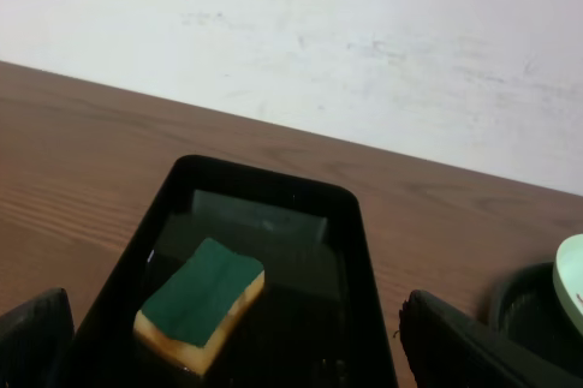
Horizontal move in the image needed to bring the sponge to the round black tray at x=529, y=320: right.
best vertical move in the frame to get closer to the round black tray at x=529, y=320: down
